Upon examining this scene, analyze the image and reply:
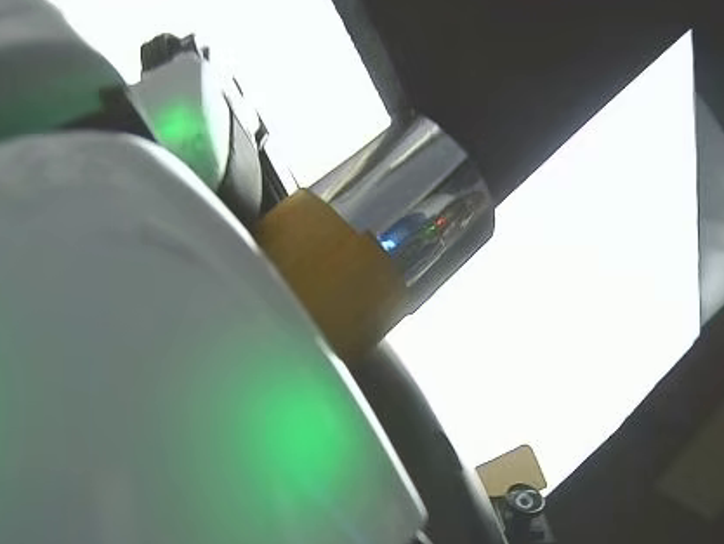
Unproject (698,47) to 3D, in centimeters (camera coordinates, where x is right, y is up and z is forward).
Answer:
(28.4, 18.8, 49.9)

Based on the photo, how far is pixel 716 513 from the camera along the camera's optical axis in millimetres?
1523

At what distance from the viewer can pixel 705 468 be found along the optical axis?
1570 mm

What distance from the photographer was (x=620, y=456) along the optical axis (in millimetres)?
1628

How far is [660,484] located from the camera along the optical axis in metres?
1.577

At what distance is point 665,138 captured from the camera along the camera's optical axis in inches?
19.34

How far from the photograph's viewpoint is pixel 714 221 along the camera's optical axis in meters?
0.580

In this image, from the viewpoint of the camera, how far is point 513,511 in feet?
0.912

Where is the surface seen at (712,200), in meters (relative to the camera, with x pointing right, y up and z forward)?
(0.350, 0.072, 0.570)

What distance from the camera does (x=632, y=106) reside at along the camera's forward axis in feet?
1.507

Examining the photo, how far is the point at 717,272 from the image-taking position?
0.607 meters
